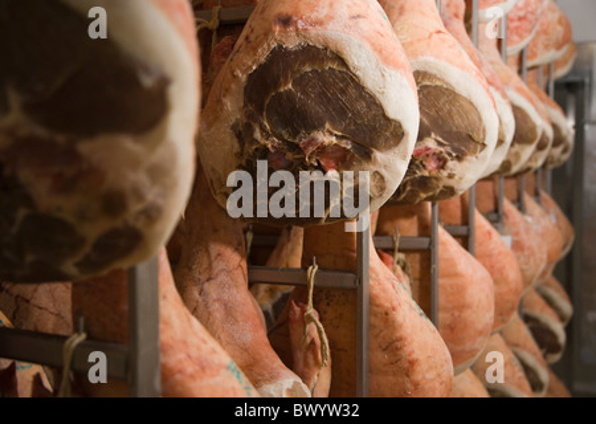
straight-line distance the metal rack bar at pixel column 363, row 312 to the horizontal metal rail at pixel column 302, row 277 - 0.10 m
the surface at column 256, row 64 distance from viewpoint - 1.38 m
Distance (the hanging cured ham at pixel column 228, row 294, the rope tie at pixel column 314, row 318) - 0.12 m
Euclidean the surface at column 294, row 29–the surface at column 256, row 64 - 0.07 m
the hanging cured ham at pixel column 228, row 294 distance from lens - 1.50 m
the rope tie at pixel column 314, row 318 or the surface at column 96, row 80 nearer camera - the surface at column 96, row 80
